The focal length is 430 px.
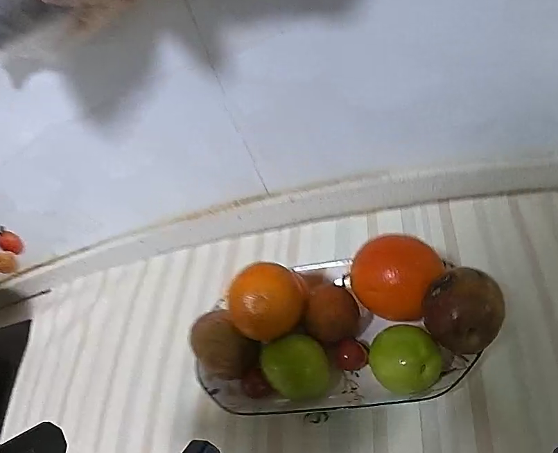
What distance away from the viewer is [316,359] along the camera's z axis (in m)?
0.330

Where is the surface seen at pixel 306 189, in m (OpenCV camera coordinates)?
(0.031, -0.043, 0.504)

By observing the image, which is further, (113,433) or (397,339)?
(113,433)

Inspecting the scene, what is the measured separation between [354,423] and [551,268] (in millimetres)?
248

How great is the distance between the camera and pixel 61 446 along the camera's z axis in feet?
0.474

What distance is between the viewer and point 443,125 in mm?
424

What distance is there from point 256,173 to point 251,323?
21.4cm

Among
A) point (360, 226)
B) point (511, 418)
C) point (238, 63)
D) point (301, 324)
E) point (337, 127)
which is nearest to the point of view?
point (511, 418)

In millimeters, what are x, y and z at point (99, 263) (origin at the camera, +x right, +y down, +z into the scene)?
(-274, 41, 610)

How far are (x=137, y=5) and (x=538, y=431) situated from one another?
1.697ft

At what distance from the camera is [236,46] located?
392 millimetres

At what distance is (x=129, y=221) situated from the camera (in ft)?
1.863

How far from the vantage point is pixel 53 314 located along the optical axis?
601 mm

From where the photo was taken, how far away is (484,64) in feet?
1.204

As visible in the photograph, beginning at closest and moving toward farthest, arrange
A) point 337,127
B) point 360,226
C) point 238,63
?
1. point 238,63
2. point 337,127
3. point 360,226

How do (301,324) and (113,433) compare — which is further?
(113,433)

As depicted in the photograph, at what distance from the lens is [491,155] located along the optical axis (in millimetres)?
438

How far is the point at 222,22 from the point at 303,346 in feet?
0.999

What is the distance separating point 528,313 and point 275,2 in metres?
0.369

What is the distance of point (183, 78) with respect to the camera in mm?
419

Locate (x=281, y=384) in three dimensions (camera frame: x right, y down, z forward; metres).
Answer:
(0.000, 0.126, 0.329)

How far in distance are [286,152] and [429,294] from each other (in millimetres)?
240

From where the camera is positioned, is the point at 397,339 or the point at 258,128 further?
the point at 258,128
